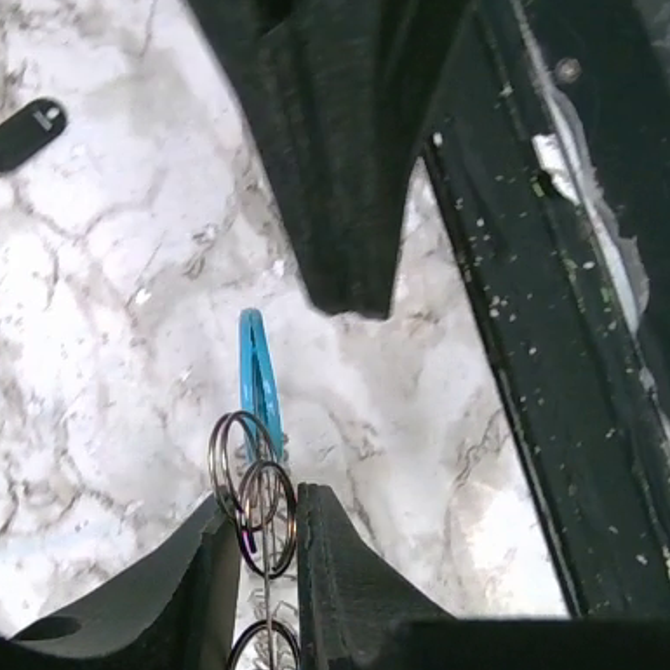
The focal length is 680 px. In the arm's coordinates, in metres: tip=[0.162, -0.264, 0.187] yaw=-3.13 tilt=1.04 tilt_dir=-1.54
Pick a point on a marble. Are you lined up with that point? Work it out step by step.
Marble: pixel (60, 303)
Going straight down, the gripper lands at: (270, 501)
Offset right in the picture ≈ -0.114 m
Offset up in the picture ≈ 0.102 m
Picture right, in the arm's axes = (cos(yaw), sin(yaw)) = (cos(-3.13), sin(-3.13)) = (-1.000, -0.012)
Picture up, in the arm's axes = (-sin(yaw), cos(yaw)) = (0.012, -1.000)
Move = offset right × picture right + offset up × picture up = -0.114 × (-1.000, -0.012) + 0.102 × (0.012, -1.000) = (0.115, -0.101) m
Goal = tip + move = (0.162, -0.264) + (0.115, -0.101) = (0.277, -0.365) m
Length of the move = √(0.115² + (-0.101)²) = 0.153 m
Lined up (within 0.02 m)? 0.153 ≥ 0.02, so no
